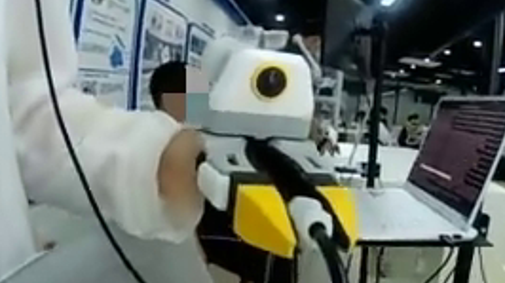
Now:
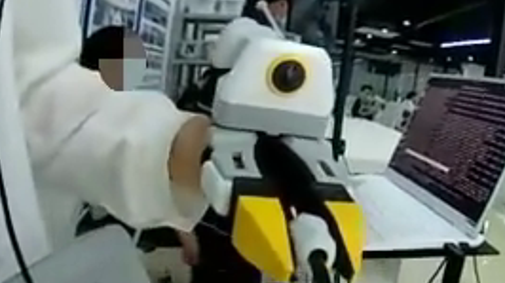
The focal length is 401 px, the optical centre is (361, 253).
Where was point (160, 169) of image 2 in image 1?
moved
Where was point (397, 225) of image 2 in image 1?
[406, 224]
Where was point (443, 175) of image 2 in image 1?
[446, 182]
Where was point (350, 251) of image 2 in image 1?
moved
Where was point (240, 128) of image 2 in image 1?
moved
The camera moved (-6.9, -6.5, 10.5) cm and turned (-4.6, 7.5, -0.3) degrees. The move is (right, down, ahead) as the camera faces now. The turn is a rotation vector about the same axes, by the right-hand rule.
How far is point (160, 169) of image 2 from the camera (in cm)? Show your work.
In image 1: it moved, so can't triangulate
Estimated depth ≈ 28.8 cm
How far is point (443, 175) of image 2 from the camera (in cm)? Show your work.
In image 1: (446, 182)
Lens distortion: small
With the camera's turn undone = (446, 182) rotated by (4.6, -7.5, 0.3) degrees = (394, 150)
Disparity in x = 394 − 443 = -49 px
Pixels from centre = 394 − 361 = 33 px
Depth = (focal length × move right − pixels from centre × move ahead) ÷ disparity = (401 × (-6.9) − 33 × 10.5) ÷ (-49) = (-2766.9 − 346.5) ÷ (-49) = -3113.4 ÷ (-49) = 63.5 cm
